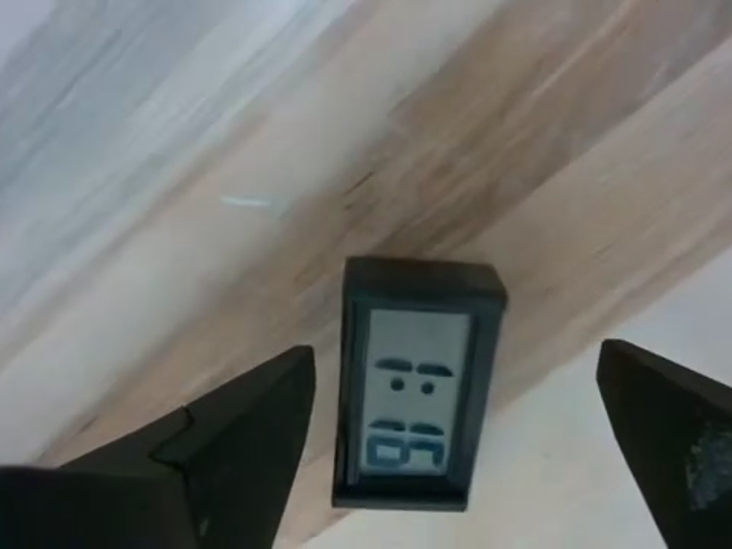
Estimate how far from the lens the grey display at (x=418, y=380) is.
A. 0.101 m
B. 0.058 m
A
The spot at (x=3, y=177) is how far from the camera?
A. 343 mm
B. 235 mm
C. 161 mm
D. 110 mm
D
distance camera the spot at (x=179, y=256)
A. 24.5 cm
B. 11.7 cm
B
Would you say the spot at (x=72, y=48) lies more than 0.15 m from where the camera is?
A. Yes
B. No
B
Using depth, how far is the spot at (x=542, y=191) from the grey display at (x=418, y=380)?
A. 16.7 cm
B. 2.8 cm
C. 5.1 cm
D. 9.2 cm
C
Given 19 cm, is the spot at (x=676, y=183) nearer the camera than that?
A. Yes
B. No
A
